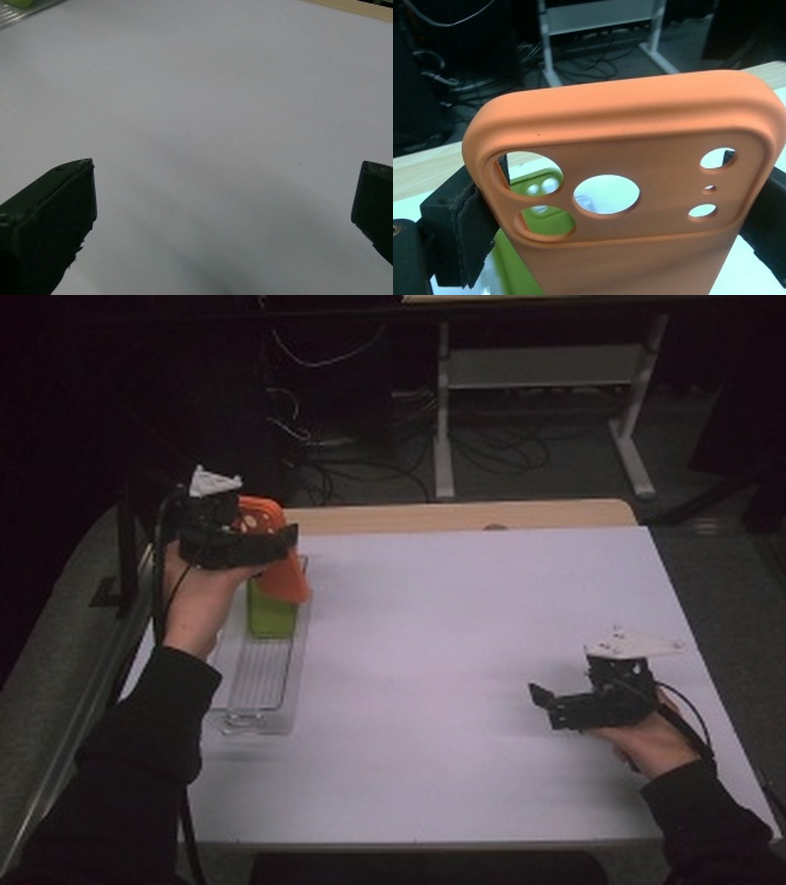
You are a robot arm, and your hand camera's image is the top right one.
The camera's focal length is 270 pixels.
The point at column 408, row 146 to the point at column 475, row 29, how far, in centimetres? 61.8 centimetres
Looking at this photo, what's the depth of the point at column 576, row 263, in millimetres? 93 millimetres
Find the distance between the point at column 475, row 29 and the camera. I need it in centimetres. 122.6 centimetres
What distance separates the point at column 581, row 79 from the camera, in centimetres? 167.1 centimetres
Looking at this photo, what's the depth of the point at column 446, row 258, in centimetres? 6.9 centimetres
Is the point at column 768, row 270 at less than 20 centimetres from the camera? No
